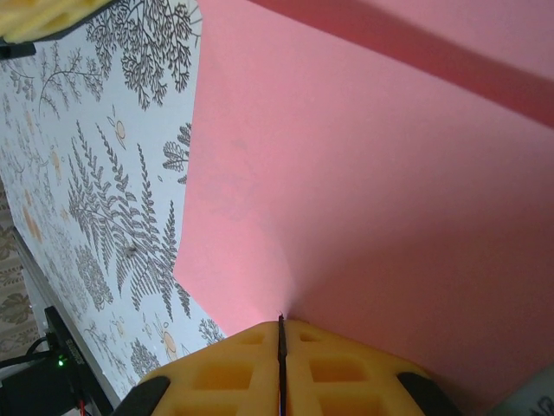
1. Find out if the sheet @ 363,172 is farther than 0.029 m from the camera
Yep.
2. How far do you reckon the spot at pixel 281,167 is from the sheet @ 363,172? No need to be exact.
2 cm or so.
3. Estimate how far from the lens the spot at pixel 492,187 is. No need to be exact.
Depth: 5 cm.
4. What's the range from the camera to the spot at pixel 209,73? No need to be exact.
9 cm.
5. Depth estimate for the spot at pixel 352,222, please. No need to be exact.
That's 7 cm.
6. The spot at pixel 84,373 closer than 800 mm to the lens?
Yep.
